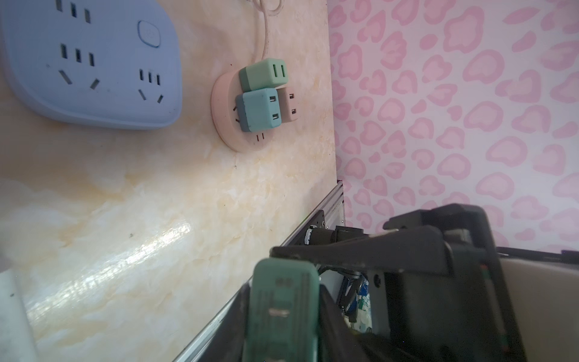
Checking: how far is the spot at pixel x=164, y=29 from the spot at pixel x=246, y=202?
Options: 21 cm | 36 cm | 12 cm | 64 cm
21 cm
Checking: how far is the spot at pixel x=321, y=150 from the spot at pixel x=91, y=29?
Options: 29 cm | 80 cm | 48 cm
48 cm
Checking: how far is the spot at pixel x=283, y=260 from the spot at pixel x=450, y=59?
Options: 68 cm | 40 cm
68 cm
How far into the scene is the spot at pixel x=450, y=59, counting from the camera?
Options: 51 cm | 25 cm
51 cm
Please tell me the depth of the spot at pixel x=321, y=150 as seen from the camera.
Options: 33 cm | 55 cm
55 cm
